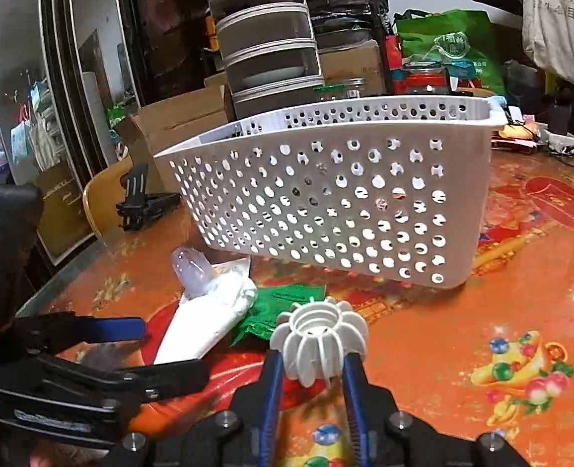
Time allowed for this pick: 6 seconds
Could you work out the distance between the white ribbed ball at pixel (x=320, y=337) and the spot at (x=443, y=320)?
0.11 metres

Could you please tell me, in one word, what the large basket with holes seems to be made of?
Plastic.

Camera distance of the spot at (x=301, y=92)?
0.67 metres

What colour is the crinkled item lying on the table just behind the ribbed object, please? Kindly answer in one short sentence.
The crinkled item is green.

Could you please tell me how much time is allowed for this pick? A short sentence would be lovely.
The time allowed for this pick is 6 seconds.

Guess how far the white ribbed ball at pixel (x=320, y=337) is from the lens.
0.12 metres

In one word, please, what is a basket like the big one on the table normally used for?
Storage.

